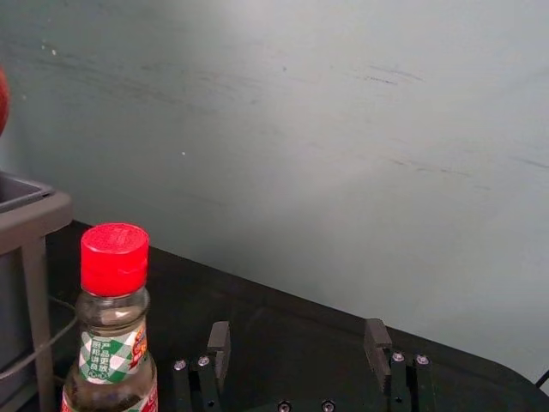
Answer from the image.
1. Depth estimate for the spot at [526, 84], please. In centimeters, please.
53.1 centimeters
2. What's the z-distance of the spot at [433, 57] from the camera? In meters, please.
0.553 meters
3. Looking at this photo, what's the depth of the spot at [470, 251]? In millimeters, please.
646 millimeters
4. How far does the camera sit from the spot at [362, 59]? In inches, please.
22.9 inches
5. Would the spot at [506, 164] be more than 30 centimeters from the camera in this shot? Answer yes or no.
yes
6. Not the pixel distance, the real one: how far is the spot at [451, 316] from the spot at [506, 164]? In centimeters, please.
33.1 centimeters
